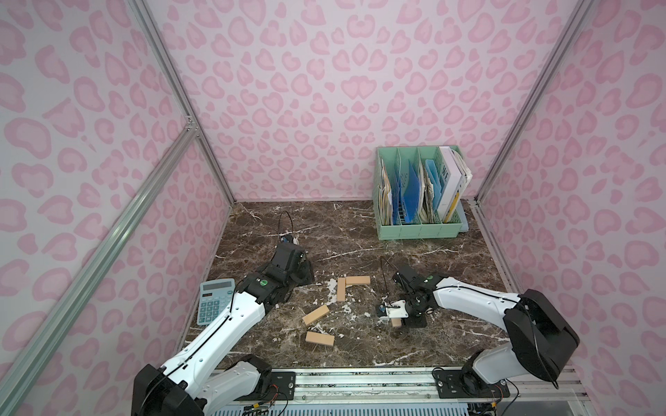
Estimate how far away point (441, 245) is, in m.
1.06
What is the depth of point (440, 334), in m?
0.84
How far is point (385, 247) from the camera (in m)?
1.06
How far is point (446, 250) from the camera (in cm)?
105.2
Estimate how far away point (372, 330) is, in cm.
85.6
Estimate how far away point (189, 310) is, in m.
0.95
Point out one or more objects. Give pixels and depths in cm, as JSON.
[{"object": "wooden block", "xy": [313, 316], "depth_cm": 87.9}, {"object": "wooden block", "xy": [318, 337], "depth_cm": 83.0}, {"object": "blue folder in organizer", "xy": [411, 215], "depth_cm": 111.2}, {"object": "green file organizer", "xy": [417, 191], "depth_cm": 98.7}, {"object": "white book in organizer", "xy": [447, 205], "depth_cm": 106.0}]
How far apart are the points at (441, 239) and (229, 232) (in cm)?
90.3
